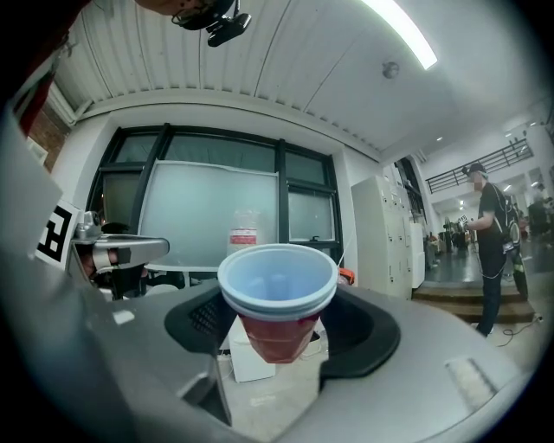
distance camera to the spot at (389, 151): 79.2 in.
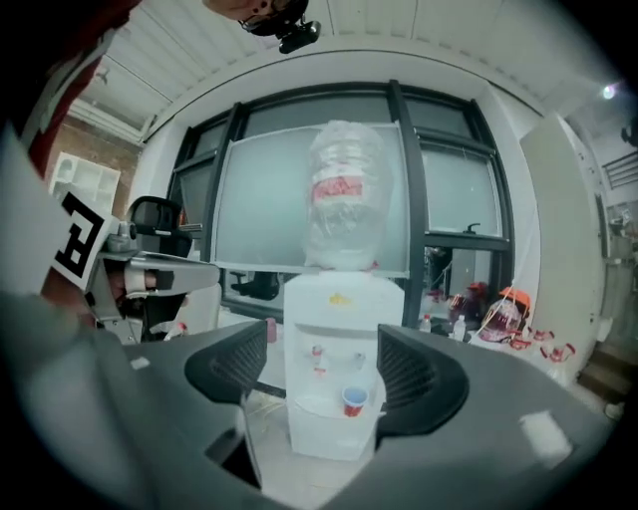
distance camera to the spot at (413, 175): 34.1 in.
